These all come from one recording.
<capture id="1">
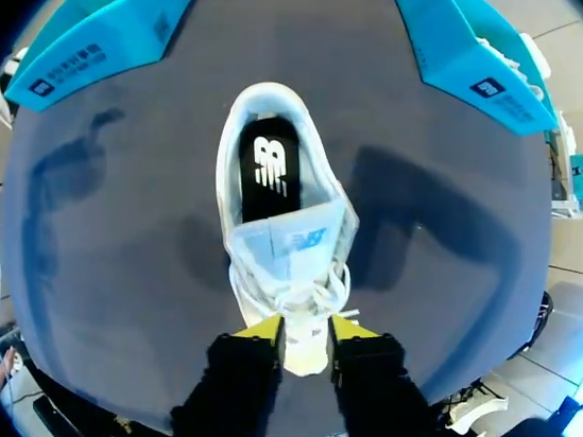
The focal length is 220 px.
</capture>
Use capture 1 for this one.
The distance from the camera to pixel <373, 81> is 264 millimeters.
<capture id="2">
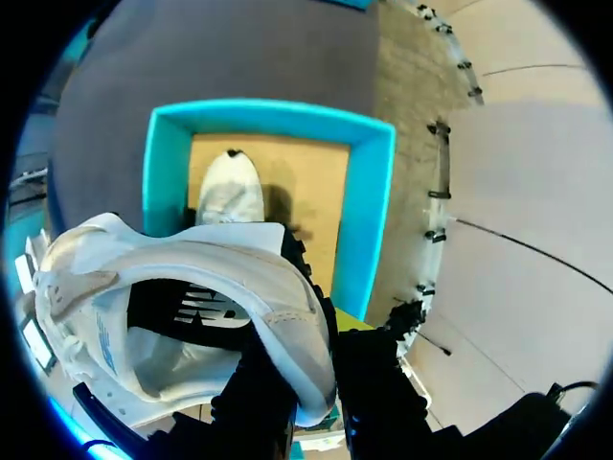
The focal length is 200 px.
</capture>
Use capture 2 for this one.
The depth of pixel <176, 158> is 227 millimeters.
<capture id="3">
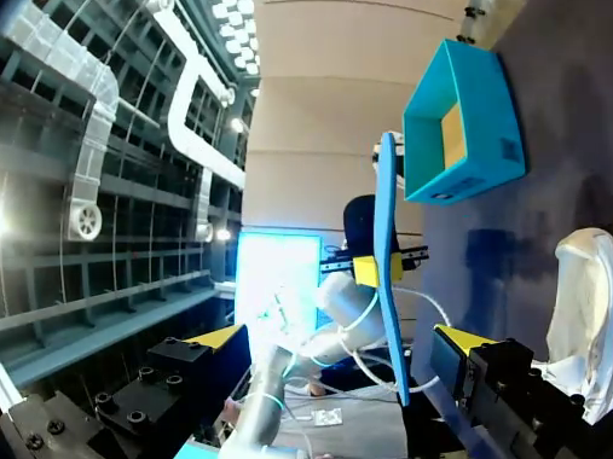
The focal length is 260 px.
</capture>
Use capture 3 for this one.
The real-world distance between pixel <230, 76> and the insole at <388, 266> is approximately 6866 millimeters.
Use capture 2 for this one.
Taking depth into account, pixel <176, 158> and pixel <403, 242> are 1421 millimeters apart.
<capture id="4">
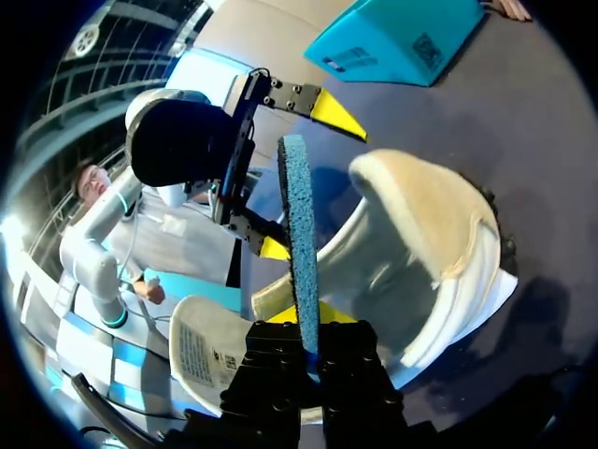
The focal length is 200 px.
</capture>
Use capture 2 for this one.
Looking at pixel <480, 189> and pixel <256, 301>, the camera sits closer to pixel <256, 301>.
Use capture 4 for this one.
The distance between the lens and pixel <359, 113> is 310 millimeters.
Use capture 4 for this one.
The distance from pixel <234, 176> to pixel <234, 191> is 14 millimeters.
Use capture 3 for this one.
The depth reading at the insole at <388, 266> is 191 millimeters.
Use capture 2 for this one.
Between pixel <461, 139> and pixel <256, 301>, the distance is 1542 millimeters.
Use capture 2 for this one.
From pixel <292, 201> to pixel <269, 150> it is 97 millimeters.
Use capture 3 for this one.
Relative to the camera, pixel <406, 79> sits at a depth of 2013 millimeters.
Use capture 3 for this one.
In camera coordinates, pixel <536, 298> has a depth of 283 millimeters.
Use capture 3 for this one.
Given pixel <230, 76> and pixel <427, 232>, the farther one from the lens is pixel <230, 76>.
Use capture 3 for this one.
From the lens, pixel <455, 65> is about 351 millimeters away.
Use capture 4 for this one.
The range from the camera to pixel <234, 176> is 156 millimeters.
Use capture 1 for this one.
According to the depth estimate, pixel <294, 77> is 252 millimeters from the camera.
